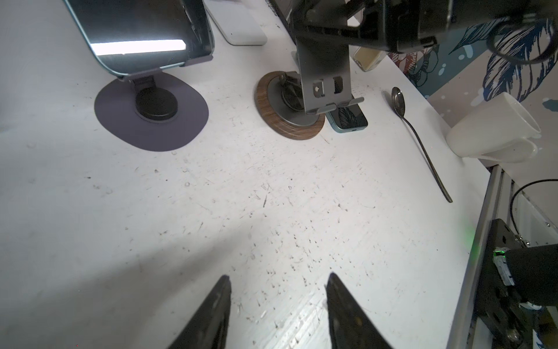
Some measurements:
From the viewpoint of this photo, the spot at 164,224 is 141 millimeters away.
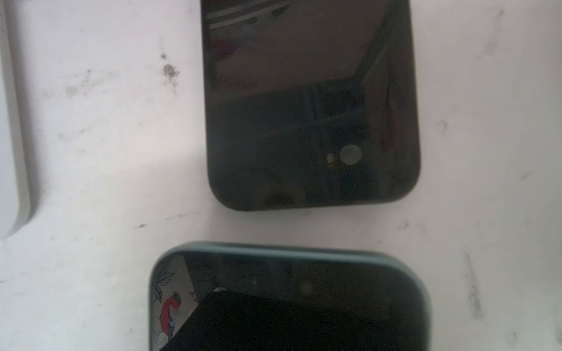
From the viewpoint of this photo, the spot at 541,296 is 99 millimeters away.
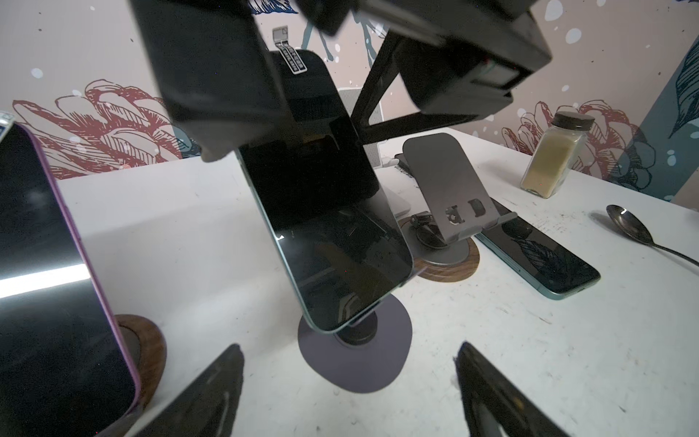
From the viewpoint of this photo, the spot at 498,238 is 271 millimeters away.
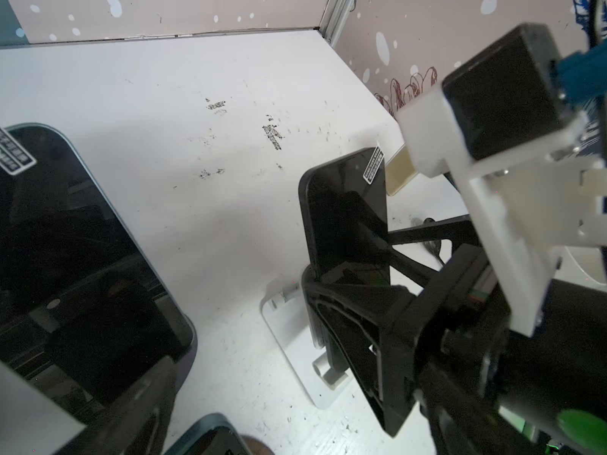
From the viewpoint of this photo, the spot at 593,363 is 86 millimeters away.
